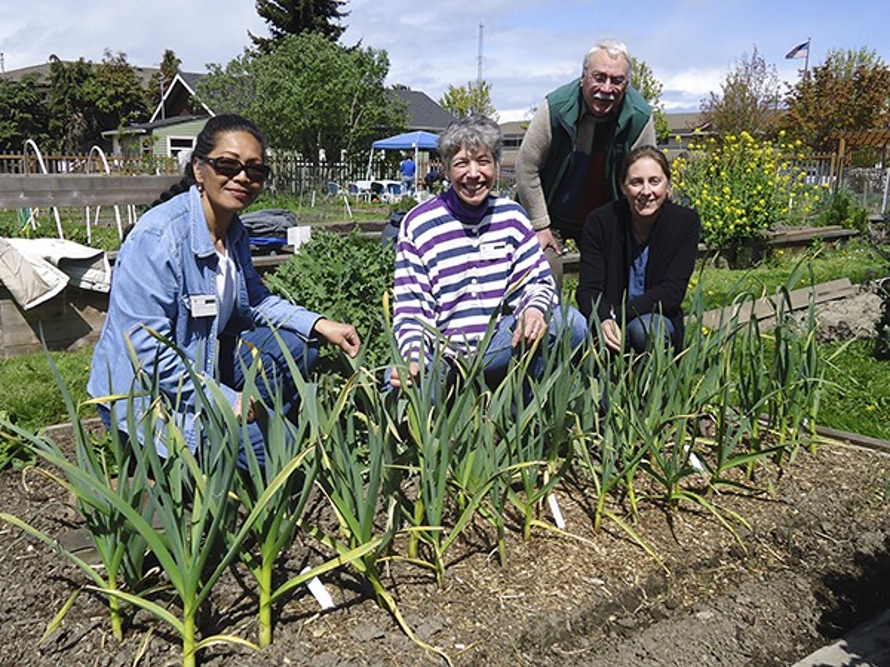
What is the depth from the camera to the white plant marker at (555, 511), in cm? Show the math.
Opposite edges: (550, 493), (562, 530)
Actual size parallel to the image plane ≈ 11.5 cm
Size in pixels = √((562 − 550)² + (530 − 493)²) = 39 px
Focal length ≈ 810 px
Distance = focal length × actual size / size in pixels = 810 × 11.5 / 39 = 238.8 cm
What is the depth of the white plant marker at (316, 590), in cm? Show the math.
Opposite edges: (304, 568), (331, 609)
Actual size parallel to the image plane ≈ 11.9 cm
Size in pixels = √((331 − 304)² + (609 − 568)²) = 49 px
Distance = focal length × actual size / size in pixels = 810 × 11.9 / 49 = 196.7 cm
